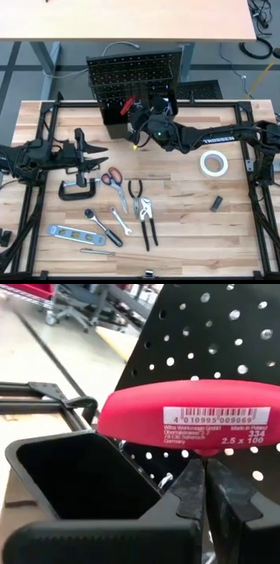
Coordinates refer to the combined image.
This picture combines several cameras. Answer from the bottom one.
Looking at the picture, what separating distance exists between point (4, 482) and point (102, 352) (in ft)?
9.94

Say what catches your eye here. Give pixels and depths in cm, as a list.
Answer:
- black bin (74, 478): 22.7 cm

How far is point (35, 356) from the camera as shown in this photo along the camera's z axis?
2.37 m

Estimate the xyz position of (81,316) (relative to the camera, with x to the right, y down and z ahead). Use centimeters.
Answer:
(-80.9, -151.7, 368.4)

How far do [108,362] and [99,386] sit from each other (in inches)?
27.42

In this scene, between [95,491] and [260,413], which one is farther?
[95,491]

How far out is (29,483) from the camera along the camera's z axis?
15.5 centimetres

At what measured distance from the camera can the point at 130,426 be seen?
8.8 cm

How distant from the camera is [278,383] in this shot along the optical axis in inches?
5.66

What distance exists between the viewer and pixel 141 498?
204 mm

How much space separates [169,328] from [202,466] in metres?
0.13

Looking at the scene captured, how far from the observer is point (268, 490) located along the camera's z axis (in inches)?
6.08

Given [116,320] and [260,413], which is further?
[116,320]

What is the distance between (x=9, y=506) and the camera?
0.18 meters

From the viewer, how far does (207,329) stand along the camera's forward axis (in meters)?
0.17

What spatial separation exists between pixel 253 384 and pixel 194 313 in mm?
113

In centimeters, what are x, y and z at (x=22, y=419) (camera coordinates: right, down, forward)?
(-20.4, -0.7, 47.4)

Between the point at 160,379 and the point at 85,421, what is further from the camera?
the point at 85,421
